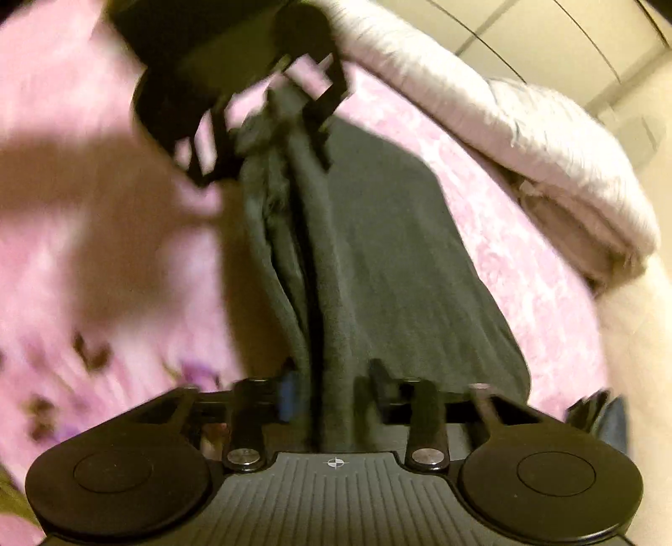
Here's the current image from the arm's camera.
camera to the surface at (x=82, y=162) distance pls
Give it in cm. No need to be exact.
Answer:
18 cm
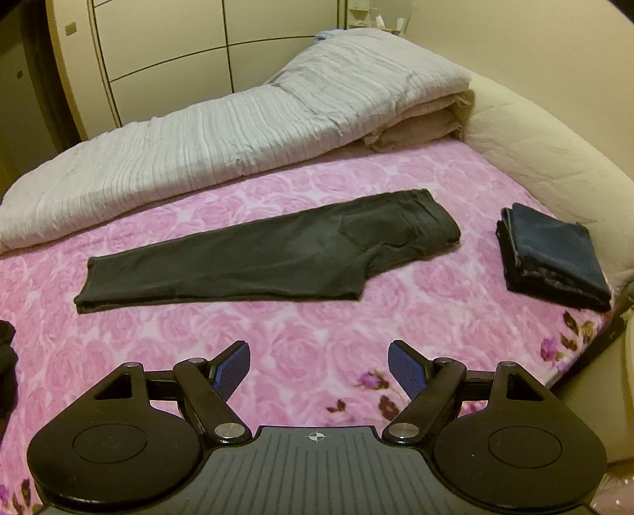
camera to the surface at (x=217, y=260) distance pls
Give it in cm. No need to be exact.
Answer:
65 cm
